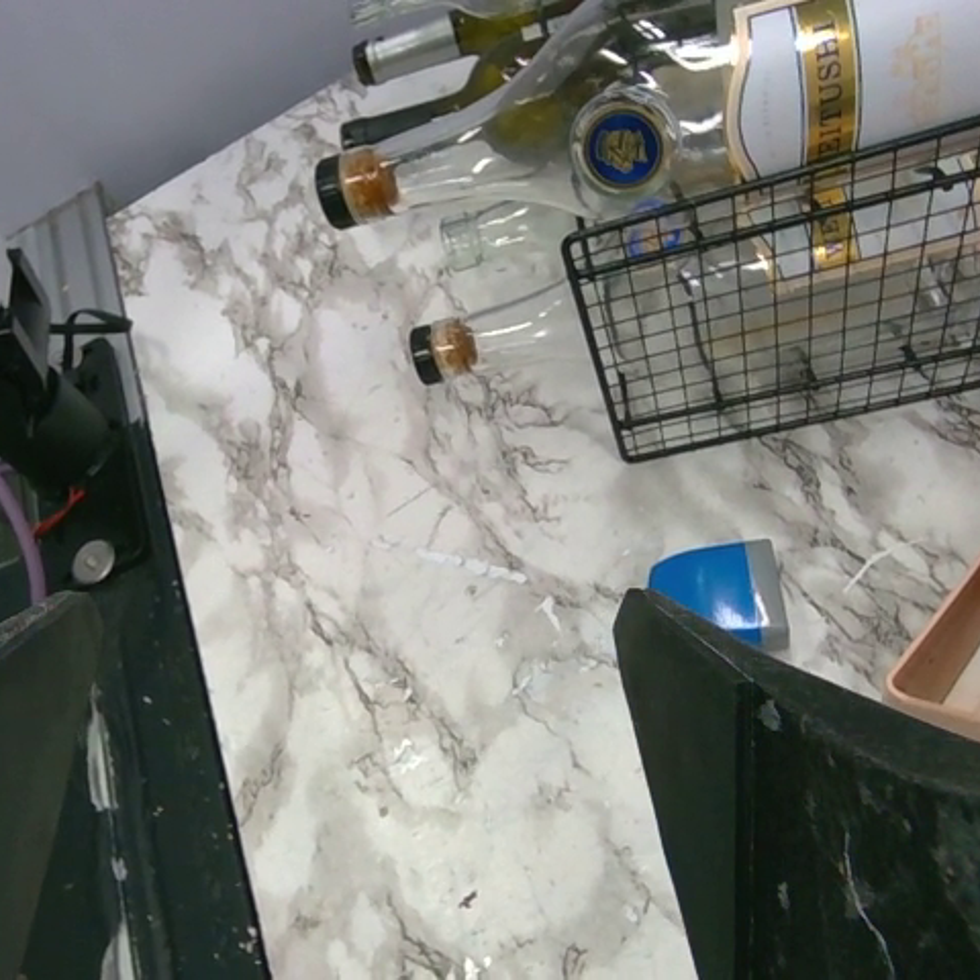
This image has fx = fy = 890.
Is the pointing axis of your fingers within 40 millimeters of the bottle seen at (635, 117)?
No
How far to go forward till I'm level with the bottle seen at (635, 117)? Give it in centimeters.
19.7 centimeters
